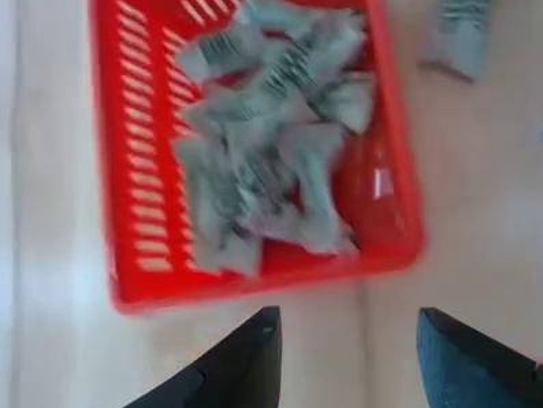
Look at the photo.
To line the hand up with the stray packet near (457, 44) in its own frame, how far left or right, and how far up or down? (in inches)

Right by 1.8 inches; up by 2.8 inches.

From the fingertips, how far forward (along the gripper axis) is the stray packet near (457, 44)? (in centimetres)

9.0 centimetres.

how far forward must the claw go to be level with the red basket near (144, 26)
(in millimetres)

120 millimetres.

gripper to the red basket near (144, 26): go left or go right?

Left.

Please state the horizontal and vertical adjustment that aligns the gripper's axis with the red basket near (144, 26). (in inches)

Left by 3.3 inches; up by 3.2 inches.

